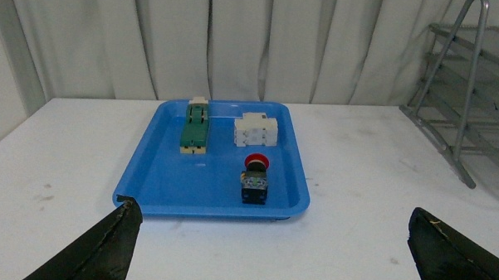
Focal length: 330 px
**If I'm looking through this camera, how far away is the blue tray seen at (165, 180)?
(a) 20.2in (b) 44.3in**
a

